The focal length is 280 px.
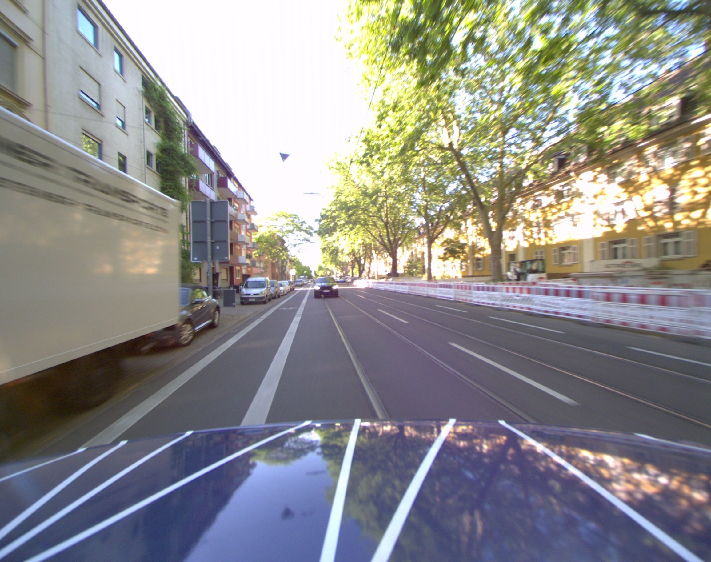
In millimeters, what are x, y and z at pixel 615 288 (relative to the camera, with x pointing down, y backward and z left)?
(288, -9955, -9368)

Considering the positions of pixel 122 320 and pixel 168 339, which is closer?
pixel 122 320

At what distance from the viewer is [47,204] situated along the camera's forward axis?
2.90 meters

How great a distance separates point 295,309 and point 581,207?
2529cm

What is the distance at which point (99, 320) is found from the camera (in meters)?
3.59

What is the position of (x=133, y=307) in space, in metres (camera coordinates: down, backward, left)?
(0.40, -4.27, 3.34)

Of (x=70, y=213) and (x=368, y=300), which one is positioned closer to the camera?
(x=70, y=213)

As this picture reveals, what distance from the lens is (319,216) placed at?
39849 millimetres

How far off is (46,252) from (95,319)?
1.00m

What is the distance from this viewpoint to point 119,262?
155 inches

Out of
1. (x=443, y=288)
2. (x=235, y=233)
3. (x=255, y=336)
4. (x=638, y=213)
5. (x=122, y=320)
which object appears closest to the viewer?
(x=122, y=320)

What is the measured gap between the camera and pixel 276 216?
2479 inches

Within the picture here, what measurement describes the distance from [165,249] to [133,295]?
47.2 inches

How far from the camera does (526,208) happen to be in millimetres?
30042

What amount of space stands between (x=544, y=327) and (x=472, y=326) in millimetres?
2165

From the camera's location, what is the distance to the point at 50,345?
295cm

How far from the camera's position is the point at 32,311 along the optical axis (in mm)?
2749

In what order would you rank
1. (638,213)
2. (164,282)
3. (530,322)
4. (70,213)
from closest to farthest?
(70,213), (164,282), (530,322), (638,213)

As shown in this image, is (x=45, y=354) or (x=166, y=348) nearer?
(x=45, y=354)

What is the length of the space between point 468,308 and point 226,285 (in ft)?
91.6

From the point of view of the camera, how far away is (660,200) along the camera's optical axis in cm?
1830

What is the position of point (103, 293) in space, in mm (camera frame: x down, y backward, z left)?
(162, -3656, 3252)

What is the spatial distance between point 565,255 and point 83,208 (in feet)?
109
